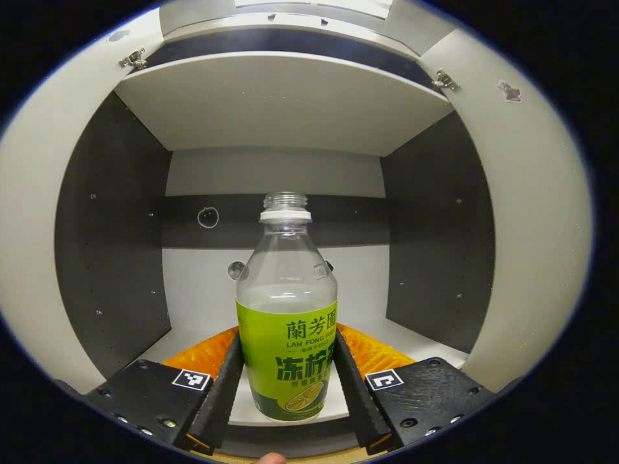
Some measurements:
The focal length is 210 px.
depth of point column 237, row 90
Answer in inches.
~7.9 inches
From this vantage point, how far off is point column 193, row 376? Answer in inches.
~2.3 inches
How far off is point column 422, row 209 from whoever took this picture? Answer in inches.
~13.1 inches
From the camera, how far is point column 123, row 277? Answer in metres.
~0.191 metres
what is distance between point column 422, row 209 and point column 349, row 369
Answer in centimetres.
~33.6 centimetres
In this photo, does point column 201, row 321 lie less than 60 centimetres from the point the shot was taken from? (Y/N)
Y
